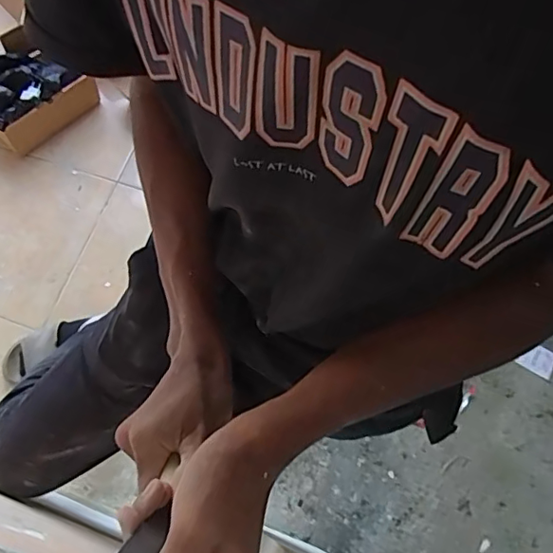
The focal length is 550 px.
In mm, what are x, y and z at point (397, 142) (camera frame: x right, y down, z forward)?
(48, -54, 231)

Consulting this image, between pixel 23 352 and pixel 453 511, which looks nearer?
pixel 23 352

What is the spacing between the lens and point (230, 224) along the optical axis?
41.8 centimetres

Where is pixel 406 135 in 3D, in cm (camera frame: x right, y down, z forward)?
(5.0, -5.6, 22.7)

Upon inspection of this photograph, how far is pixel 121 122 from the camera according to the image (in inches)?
55.08

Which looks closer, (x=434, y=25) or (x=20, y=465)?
(x=434, y=25)

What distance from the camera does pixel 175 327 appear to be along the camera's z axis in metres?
0.433

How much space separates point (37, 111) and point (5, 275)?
41.4cm

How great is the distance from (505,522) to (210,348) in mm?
1189

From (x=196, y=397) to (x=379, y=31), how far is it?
10.81 inches

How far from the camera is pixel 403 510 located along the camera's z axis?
1317mm

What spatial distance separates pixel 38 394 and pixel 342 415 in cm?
43.2

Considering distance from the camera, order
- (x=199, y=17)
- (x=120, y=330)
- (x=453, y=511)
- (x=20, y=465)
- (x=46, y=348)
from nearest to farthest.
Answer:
(x=199, y=17) < (x=120, y=330) < (x=20, y=465) < (x=46, y=348) < (x=453, y=511)

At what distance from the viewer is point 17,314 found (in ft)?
3.745

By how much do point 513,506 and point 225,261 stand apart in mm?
1221

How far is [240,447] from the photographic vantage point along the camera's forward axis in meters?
0.321

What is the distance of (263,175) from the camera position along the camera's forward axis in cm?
30.4

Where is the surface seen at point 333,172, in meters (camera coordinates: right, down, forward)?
(0.026, -0.050, 0.269)

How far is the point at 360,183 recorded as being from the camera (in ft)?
0.851

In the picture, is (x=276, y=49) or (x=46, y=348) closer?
(x=276, y=49)

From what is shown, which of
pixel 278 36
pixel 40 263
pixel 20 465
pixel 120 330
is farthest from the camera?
pixel 40 263

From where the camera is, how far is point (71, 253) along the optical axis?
121.8 cm

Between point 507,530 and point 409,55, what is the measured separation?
4.525 ft
